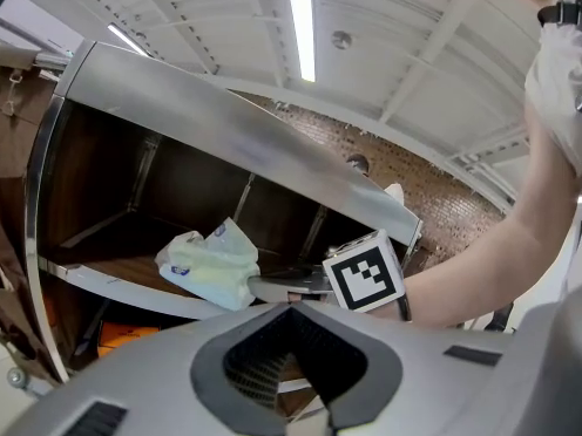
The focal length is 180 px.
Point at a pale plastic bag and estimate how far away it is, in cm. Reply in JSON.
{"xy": [214, 267], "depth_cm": 26.1}
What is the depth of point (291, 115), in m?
2.388
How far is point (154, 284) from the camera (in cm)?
25.3
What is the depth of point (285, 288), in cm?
20.7
